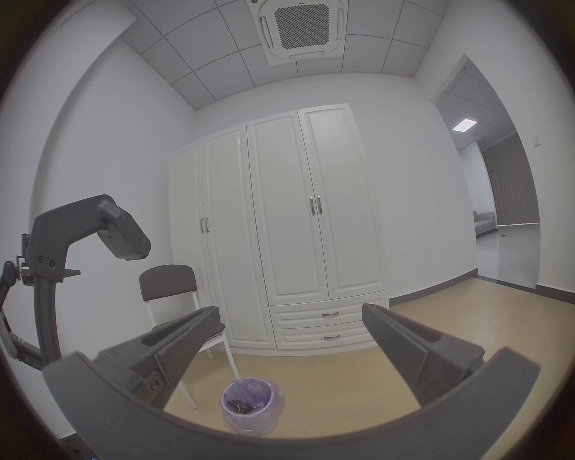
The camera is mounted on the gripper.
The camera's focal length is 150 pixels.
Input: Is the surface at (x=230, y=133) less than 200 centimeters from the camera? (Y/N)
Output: Y
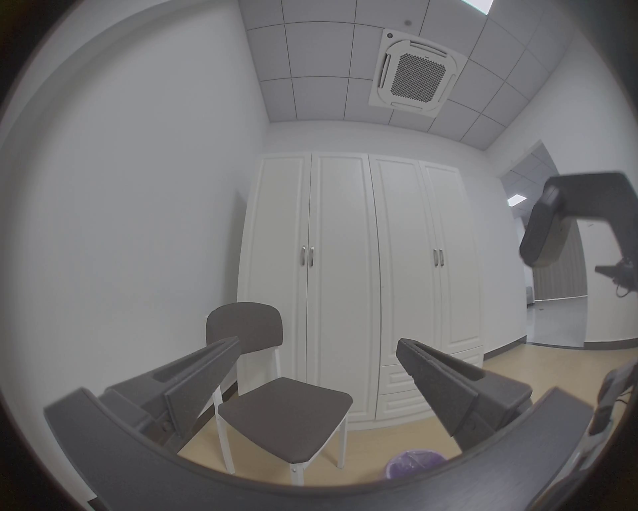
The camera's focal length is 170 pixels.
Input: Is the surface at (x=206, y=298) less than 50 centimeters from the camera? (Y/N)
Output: N
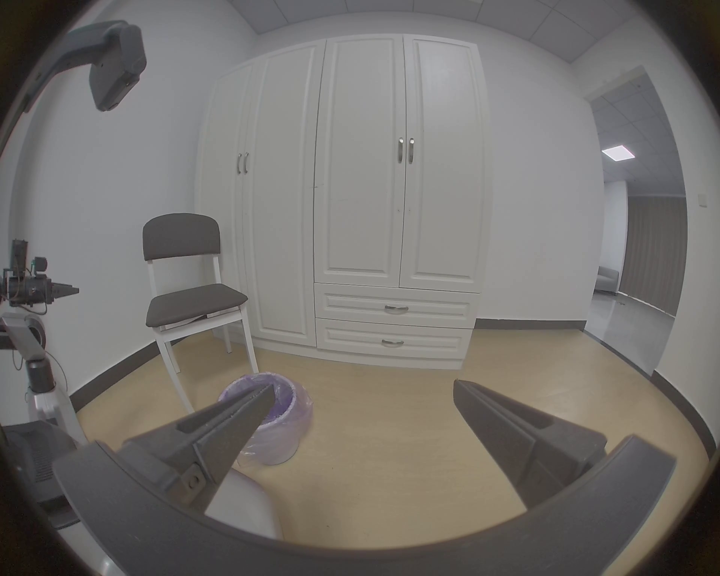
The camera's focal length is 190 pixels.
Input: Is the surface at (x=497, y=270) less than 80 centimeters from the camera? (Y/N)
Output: N
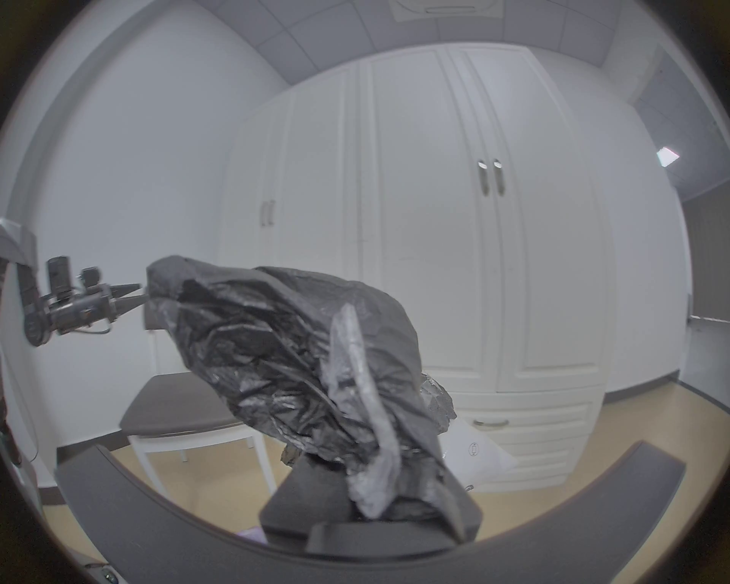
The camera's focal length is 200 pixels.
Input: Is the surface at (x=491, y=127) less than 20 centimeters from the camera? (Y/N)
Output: N
